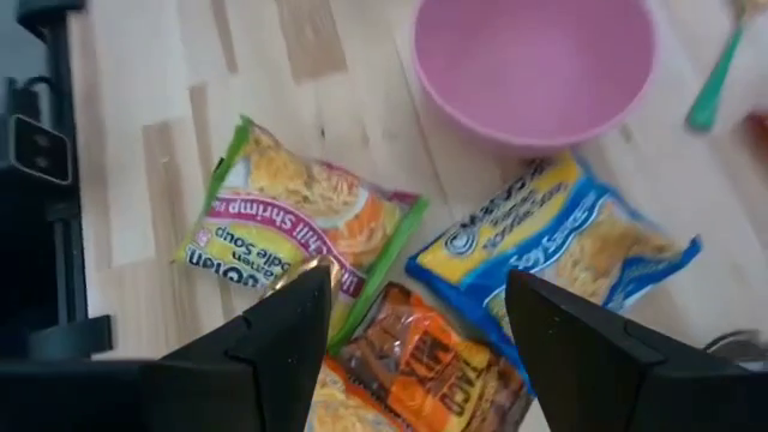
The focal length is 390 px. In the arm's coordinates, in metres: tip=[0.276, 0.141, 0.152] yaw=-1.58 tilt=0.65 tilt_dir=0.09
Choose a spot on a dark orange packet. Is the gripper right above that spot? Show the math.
Dark orange packet: pixel (419, 359)
Spot straight below the gripper: (418, 312)
Offset right in the picture ≈ 0.000 m
Offset up in the picture ≈ -0.029 m
Picture right, in the arm's axes = (cos(yaw), sin(yaw)) = (cos(-1.58), sin(-1.58)) = (-0.009, -1.000)
Picture up, in the arm's axes = (-sin(yaw), cos(yaw)) = (1.000, -0.009)
Move = offset right × picture right + offset up × picture up = 0.000 × (-0.009, -1.000) + (-0.029) × (1.000, -0.009) = (-0.029, 0.000) m
Target = tip + move = (0.276, 0.141) + (-0.029, 0.000) = (0.247, 0.141) m
Length of the move = √((-0.029)² + 0.000²) = 0.029 m
Lined up (within 0.02 m)? 0.029 ≥ 0.02, so no
